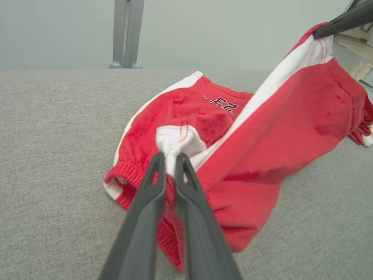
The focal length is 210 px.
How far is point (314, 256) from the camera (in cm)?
20.4
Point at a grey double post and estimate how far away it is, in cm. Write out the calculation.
Pixel: (126, 33)
Endpoints: (113, 33), (139, 34)
Apparent span = sqrt((139 - 113)**2 + (34 - 33)**2) = 26 px
Real span ~ 8.0 cm
Depth = focal length * real span / apparent span = 210 * 8.0 / 26 = 64.6 cm
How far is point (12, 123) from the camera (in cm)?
23.2
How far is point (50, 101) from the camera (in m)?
0.271
